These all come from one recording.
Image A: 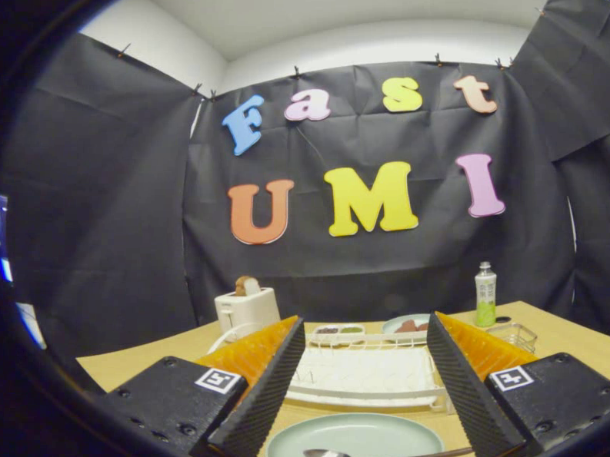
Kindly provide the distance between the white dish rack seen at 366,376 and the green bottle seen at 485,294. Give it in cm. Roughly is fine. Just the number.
40
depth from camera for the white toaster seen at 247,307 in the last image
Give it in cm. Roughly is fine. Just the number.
64
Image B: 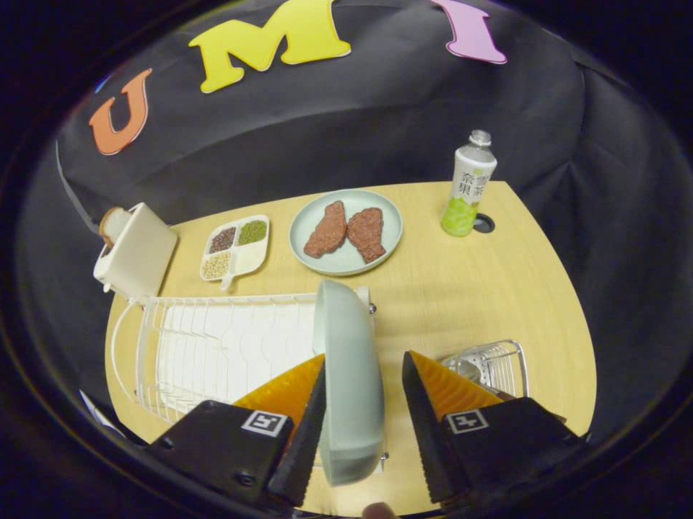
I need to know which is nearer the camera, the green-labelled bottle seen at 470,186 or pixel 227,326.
green-labelled bottle seen at 470,186
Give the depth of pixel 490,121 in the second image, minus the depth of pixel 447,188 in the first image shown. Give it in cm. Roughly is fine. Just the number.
-43
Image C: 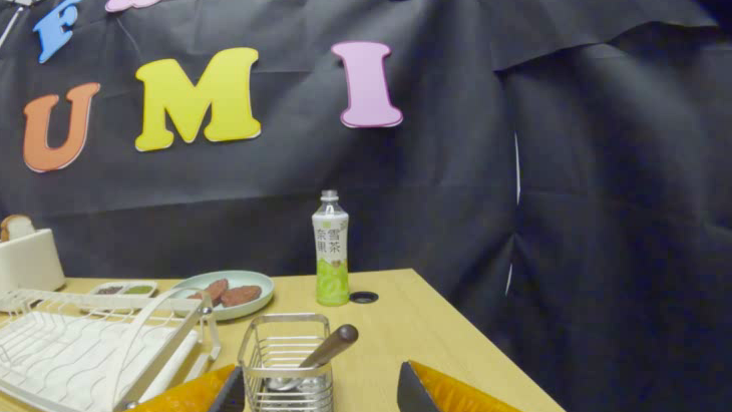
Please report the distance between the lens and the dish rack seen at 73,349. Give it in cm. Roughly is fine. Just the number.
25
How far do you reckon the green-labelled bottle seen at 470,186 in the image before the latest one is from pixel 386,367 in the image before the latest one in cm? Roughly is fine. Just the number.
31
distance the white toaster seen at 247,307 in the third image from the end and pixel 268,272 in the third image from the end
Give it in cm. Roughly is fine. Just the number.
40
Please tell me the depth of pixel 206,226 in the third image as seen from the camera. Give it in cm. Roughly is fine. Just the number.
74
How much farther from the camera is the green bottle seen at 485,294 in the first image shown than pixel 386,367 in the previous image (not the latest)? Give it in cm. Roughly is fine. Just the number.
22
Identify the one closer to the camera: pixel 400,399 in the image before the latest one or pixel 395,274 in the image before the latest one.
pixel 400,399 in the image before the latest one
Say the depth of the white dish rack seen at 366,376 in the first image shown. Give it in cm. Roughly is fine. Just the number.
38
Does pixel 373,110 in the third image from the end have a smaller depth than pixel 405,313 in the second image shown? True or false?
false
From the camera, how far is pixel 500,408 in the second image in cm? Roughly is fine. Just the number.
5
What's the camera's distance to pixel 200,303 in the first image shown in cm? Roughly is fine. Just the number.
109
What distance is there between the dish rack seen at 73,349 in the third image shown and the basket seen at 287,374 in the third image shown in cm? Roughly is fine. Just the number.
34
